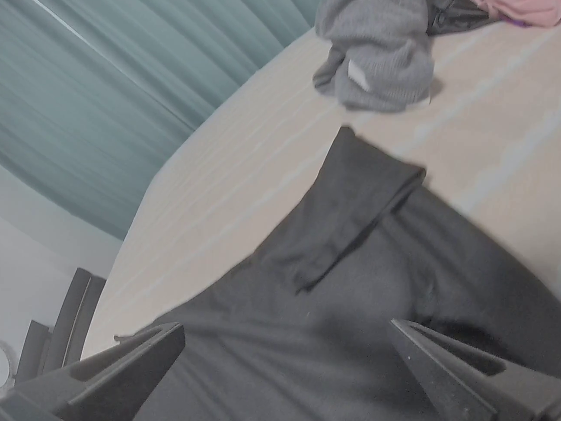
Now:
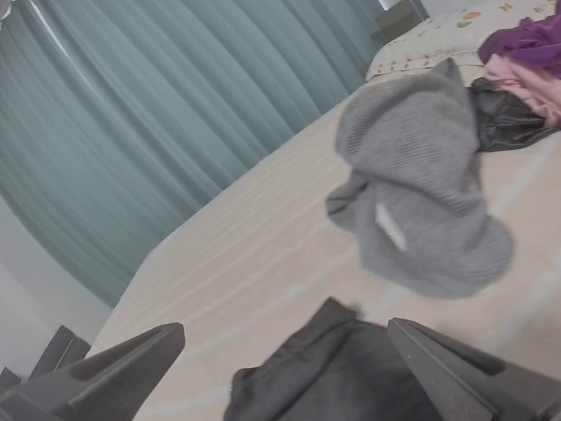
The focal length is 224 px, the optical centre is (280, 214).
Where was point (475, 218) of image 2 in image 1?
[404, 49]
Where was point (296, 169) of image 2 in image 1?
[288, 72]
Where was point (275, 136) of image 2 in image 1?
[265, 52]
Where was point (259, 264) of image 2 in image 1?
[262, 136]
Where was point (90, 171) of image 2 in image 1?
[83, 114]
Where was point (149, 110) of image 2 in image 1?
[136, 42]
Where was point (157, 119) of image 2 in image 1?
[145, 49]
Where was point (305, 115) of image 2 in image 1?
[295, 31]
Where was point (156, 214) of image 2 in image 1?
[154, 144]
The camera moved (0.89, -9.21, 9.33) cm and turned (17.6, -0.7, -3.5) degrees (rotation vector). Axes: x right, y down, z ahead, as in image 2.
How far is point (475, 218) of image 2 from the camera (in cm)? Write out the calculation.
In image 1: (404, 49)
Lens distortion: too large to triangulate
Estimated depth ~ 10.6 cm
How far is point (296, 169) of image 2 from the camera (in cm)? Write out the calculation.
In image 1: (288, 72)
Lens distortion: too large to triangulate
Estimated depth ~ 58.2 cm
